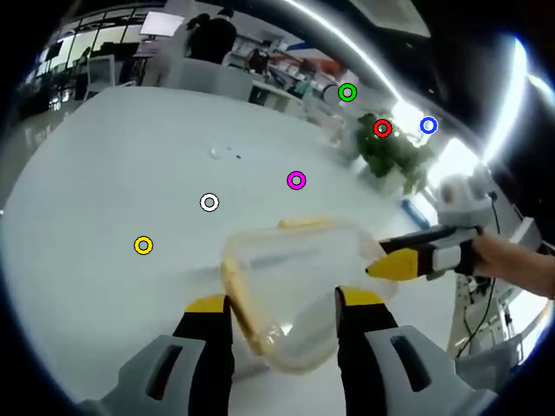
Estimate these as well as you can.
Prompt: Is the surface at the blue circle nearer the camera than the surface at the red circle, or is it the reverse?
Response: surface at the red circle

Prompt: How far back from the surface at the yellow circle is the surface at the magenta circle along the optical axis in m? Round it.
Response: 0.24

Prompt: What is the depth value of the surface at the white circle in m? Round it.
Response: 0.24

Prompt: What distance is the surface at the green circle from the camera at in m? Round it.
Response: 4.63

